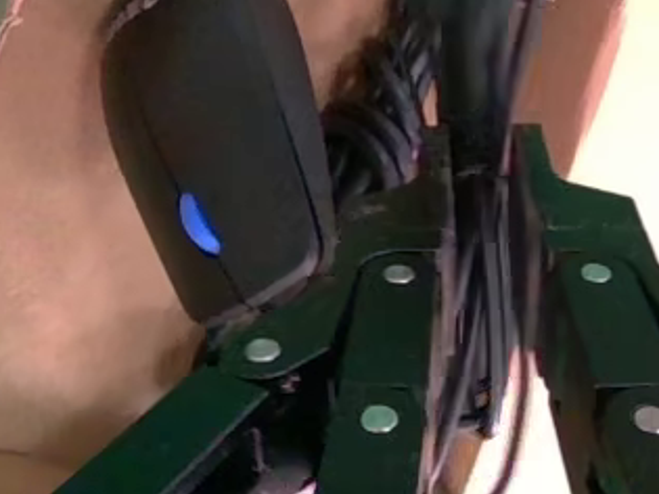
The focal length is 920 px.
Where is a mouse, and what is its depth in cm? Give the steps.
Pixel: (218, 122)
Endpoints: (117, 159), (312, 84)
Apparent size = sqrt((312 - 117)^2 + (159 - 84)^2) = 209 px
True size ≈ 5.8 cm
Distance = focal length * true size / apparent size = 920 * 5.8 / 209 = 25.5 cm
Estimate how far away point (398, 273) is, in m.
0.113
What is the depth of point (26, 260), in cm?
26.2
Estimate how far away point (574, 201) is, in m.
0.129
